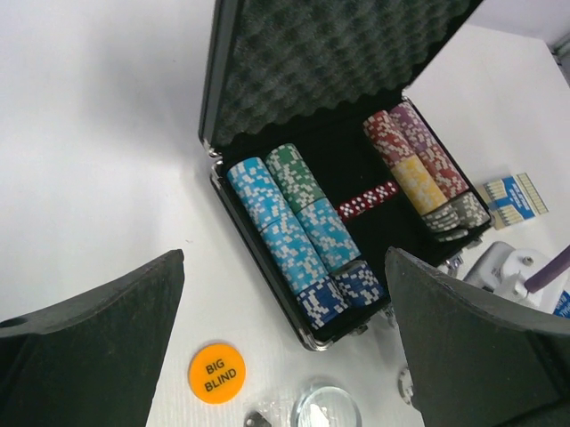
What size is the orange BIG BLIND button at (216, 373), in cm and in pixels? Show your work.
Actual size: about 4.9 cm
Opposite edges: (189, 373), (245, 373)
Apparent size = 245 - 189 = 56 px
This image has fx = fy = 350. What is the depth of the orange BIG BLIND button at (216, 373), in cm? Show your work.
Distance = focal length * actual size / apparent size = 350 * 4.9 / 56 = 30.6 cm
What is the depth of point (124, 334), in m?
0.095
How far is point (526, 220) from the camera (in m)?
0.503
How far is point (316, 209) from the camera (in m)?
0.345
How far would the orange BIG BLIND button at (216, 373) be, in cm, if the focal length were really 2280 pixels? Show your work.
Distance = focal length * actual size / apparent size = 2280 * 4.9 / 56 = 199.5 cm
